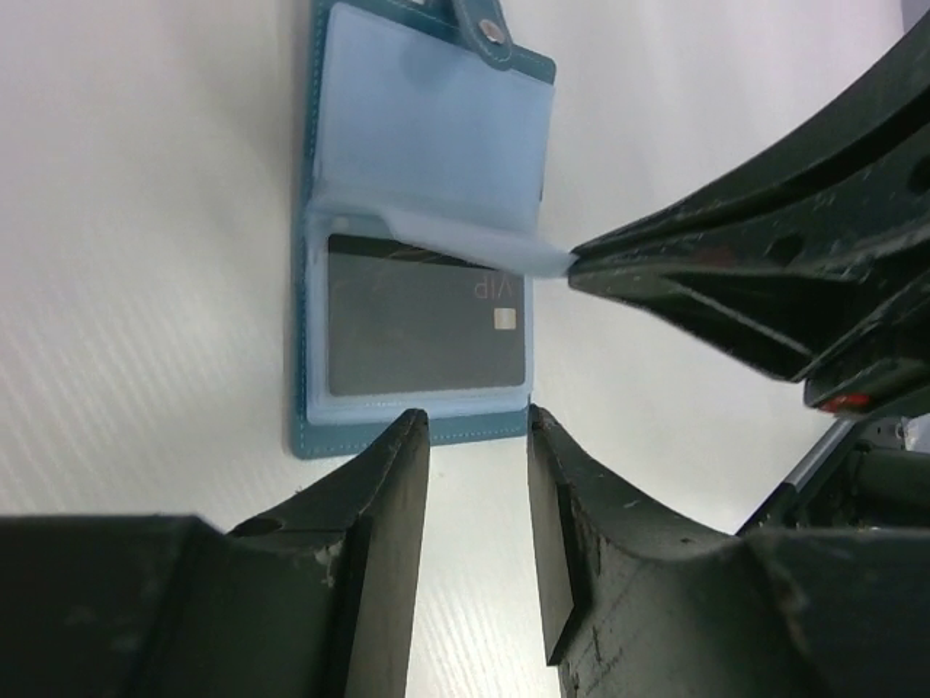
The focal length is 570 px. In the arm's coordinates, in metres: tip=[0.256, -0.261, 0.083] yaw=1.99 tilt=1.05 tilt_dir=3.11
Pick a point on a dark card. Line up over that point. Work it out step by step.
Dark card: pixel (423, 327)
Going straight down, the gripper lands at: (372, 409)
Error right in the image ≈ 0.019 m
Error up in the image ≈ 0.029 m
Image right, in the arm's axes = (cos(yaw), sin(yaw)) = (cos(1.99), sin(1.99)) = (-0.407, 0.913)
Image up, in the arm's axes = (-sin(yaw), cos(yaw)) = (-0.913, -0.407)
Move = error right × image right + error up × image up = 0.019 × (-0.407, 0.913) + 0.029 × (-0.913, -0.407) = (-0.034, 0.006) m
Goal = tip + move = (0.256, -0.261) + (-0.034, 0.006) = (0.222, -0.255) m
Length of the move = √((-0.034)² + 0.006²) = 0.035 m
Lined up already (within 0.02 m)? 0.035 ≥ 0.02, so no
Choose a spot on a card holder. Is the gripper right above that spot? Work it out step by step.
Card holder: pixel (423, 87)
Going straight down, the gripper lands at: (372, 409)
Error right in the image ≈ 0.013 m
Error up in the image ≈ 0.113 m
Image right, in the arm's axes = (cos(yaw), sin(yaw)) = (cos(1.99), sin(1.99)) = (-0.407, 0.913)
Image up, in the arm's axes = (-sin(yaw), cos(yaw)) = (-0.913, -0.407)
Move = error right × image right + error up × image up = 0.013 × (-0.407, 0.913) + 0.113 × (-0.913, -0.407) = (-0.108, -0.034) m
Goal = tip + move = (0.256, -0.261) + (-0.108, -0.034) = (0.148, -0.295) m
Length of the move = √((-0.108)² + (-0.034)²) = 0.113 m
Lined up (within 0.02 m)? 0.113 ≥ 0.02, so no
